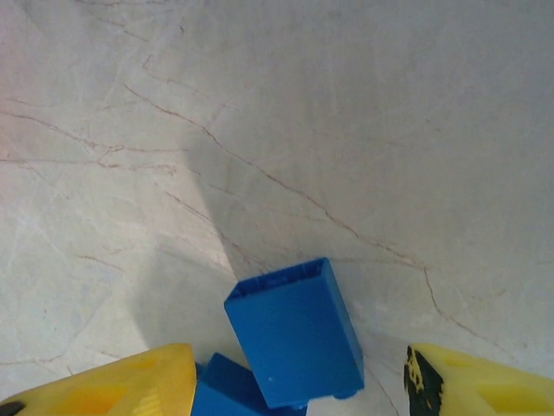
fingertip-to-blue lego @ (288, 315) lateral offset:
Left 3mm.
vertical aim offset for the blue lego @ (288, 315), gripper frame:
Up 3mm.
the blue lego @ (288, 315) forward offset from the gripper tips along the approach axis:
14mm.
